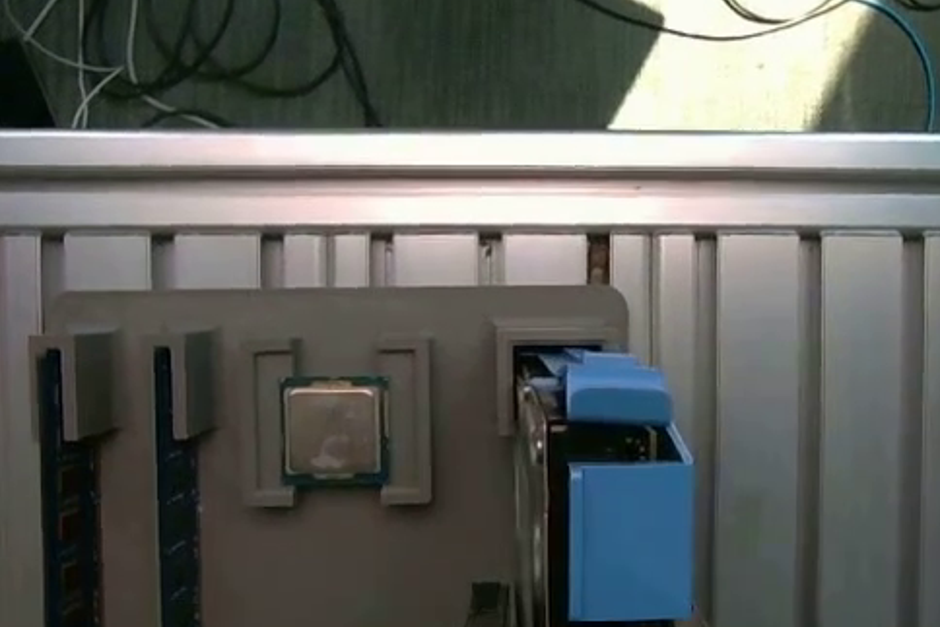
Q: Before the grasp: does the processor chip fit within a 2 cm grip aperture?
A: No
